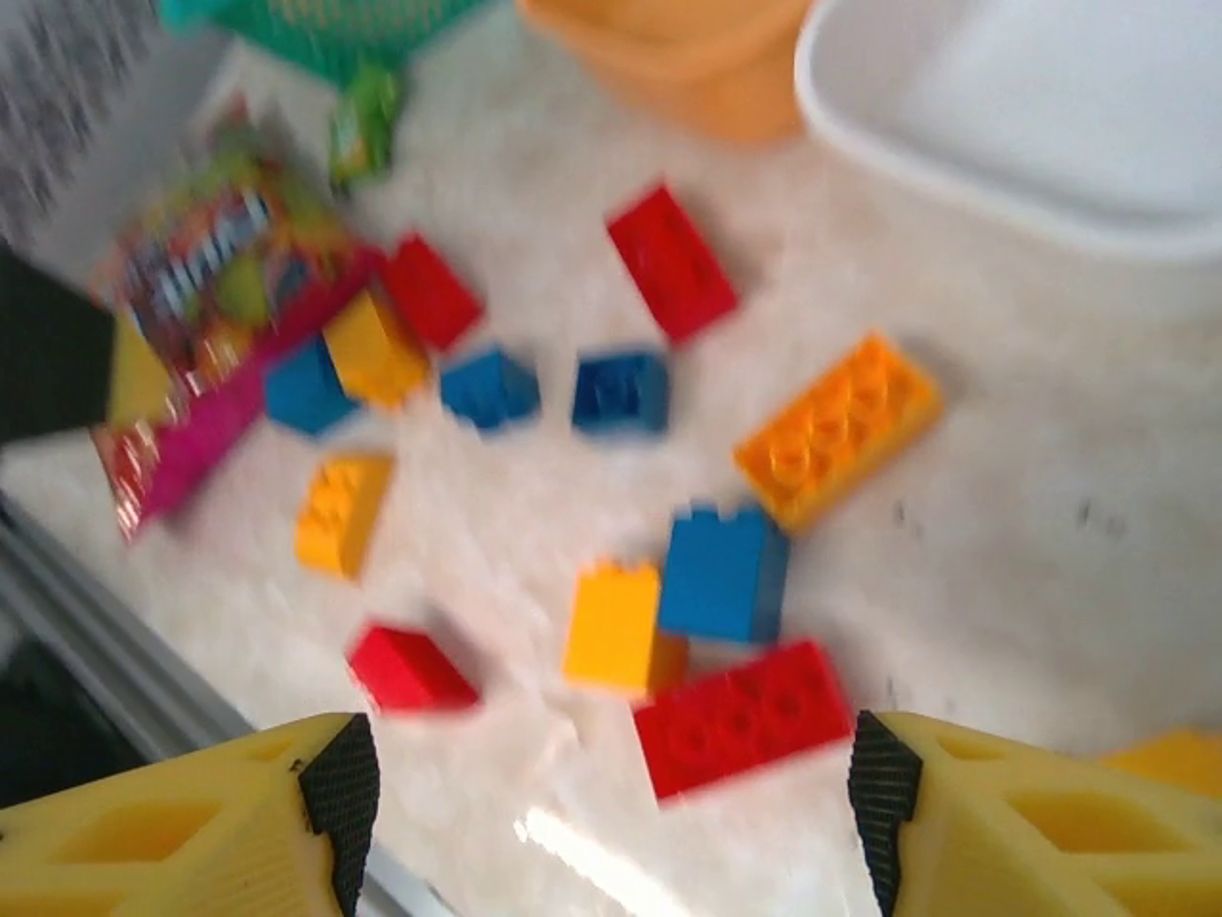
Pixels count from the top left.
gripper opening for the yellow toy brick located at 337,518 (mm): 34
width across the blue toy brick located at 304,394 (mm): 39
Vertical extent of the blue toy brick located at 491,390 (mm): 31
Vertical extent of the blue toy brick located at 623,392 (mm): 24
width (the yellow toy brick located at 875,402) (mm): 33
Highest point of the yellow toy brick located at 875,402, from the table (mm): 22
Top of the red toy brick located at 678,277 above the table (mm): 22
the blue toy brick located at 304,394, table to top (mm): 31
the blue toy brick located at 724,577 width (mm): 40
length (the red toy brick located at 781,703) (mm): 65
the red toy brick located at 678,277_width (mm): 31
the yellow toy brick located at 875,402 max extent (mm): 64
